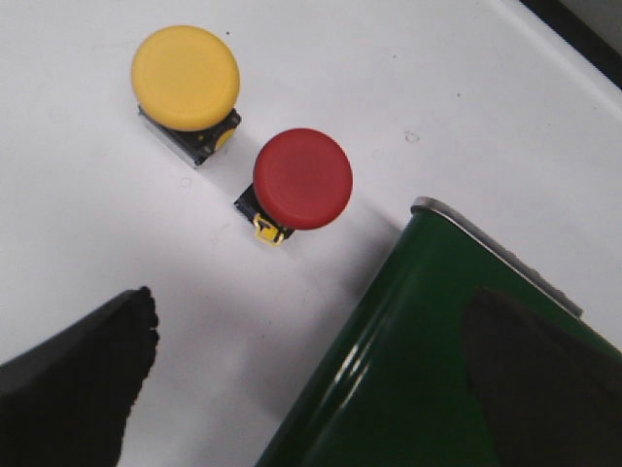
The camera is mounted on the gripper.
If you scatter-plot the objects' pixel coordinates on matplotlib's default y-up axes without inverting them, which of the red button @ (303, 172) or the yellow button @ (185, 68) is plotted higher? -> the red button
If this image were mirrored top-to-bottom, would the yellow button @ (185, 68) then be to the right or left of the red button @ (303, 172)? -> left
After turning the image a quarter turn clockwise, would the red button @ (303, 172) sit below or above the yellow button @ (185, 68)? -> below
